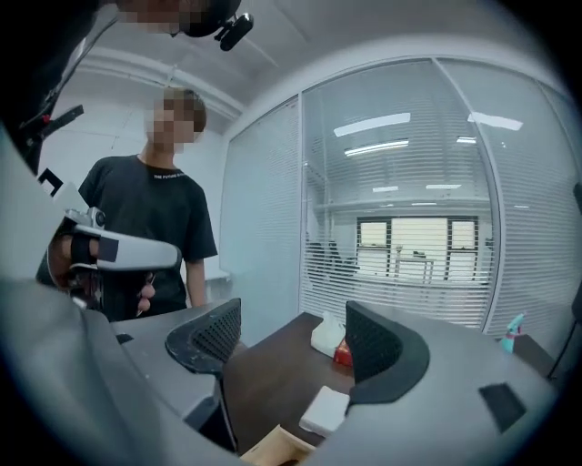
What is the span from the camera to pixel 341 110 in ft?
2.191

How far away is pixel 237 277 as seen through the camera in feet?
3.985

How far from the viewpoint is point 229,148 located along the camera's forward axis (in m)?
1.444

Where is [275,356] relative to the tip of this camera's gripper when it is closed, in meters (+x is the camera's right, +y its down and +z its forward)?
(-0.044, 0.344, 0.248)

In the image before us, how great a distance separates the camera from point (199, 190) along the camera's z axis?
1.384 ft

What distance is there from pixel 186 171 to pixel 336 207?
1654 millimetres

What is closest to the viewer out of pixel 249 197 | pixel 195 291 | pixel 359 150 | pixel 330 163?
pixel 195 291

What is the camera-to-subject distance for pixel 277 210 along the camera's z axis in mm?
951

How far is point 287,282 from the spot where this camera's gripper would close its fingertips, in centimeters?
82.0

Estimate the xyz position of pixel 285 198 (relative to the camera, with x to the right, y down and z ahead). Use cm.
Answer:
(-3.8, -23.3, 91.0)

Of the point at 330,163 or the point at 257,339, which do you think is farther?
the point at 257,339

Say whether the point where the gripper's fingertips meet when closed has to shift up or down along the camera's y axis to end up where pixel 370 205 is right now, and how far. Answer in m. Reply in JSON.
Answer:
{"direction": "up", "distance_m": 0.188}

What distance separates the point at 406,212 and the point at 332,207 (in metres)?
0.365

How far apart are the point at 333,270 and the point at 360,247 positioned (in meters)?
0.190

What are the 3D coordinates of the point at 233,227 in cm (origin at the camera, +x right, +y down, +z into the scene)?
(-56.8, -6.2, 127.5)

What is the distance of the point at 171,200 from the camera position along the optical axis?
0.335 m

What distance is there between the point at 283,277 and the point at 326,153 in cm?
83.4

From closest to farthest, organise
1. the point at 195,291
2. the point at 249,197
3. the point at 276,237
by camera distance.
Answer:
1. the point at 195,291
2. the point at 276,237
3. the point at 249,197

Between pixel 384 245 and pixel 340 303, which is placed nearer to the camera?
pixel 384 245

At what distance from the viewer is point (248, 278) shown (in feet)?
3.668

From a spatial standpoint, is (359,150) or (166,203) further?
(359,150)

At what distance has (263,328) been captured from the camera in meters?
1.013

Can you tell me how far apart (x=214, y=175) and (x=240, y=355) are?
1.816 metres

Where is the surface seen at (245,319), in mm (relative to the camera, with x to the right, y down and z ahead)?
(-446, 821, 1157)

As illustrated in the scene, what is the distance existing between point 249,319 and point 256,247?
2.267 ft

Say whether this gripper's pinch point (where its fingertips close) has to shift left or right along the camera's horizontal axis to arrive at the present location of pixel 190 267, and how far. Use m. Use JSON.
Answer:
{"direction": "left", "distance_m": 0.361}

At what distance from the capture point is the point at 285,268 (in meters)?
0.897
